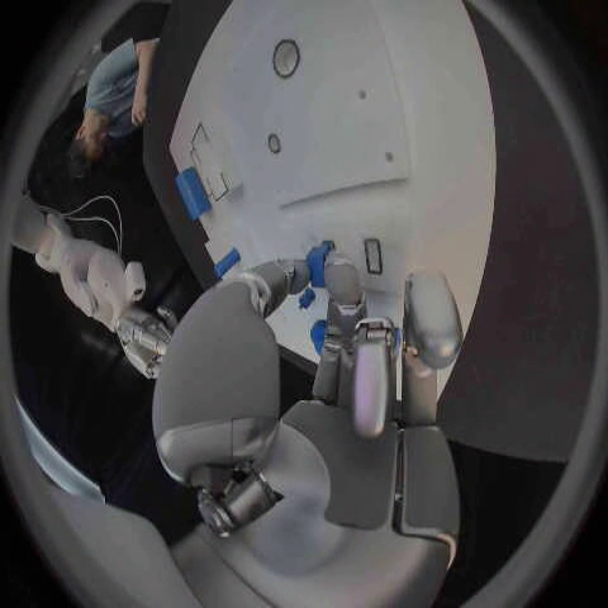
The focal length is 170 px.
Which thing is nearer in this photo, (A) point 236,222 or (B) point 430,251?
(B) point 430,251

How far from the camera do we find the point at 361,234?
0.112 m

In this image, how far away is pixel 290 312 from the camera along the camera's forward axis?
0.812 feet

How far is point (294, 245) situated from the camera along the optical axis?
0.159 meters

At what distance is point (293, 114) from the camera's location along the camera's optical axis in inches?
3.39

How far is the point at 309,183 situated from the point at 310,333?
150 millimetres

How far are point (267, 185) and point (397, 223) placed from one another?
108 millimetres

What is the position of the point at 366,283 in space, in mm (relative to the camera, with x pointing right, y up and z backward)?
(48, 13, -130)

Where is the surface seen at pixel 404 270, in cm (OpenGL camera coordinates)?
(6.8, 1.8, -10.6)

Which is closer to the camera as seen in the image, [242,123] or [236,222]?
[242,123]

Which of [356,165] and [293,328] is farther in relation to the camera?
[293,328]

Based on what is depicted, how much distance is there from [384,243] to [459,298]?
65 millimetres

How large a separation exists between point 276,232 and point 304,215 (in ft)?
0.137

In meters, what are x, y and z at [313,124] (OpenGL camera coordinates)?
(0.004, 0.090, -0.084)

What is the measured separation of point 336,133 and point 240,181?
4.43 inches

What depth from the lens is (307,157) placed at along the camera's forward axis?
100mm

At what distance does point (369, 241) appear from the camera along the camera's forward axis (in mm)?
110

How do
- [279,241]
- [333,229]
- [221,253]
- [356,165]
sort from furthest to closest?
[221,253] > [279,241] > [333,229] > [356,165]

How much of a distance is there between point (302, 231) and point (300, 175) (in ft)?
0.137

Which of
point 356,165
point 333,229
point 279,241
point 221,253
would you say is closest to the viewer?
point 356,165

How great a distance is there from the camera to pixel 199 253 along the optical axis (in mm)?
374

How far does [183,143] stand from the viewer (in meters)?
0.171

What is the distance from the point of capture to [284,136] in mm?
99
